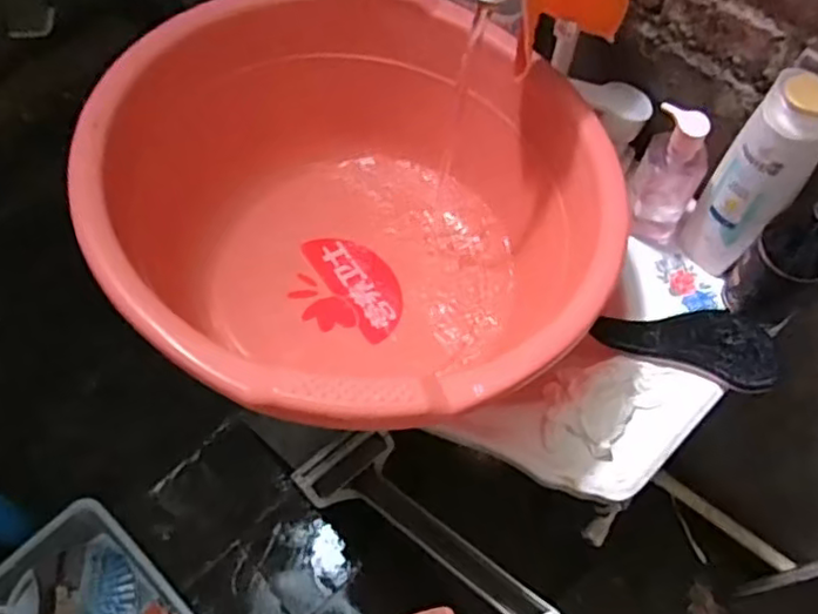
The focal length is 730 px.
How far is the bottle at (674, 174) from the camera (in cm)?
71.9
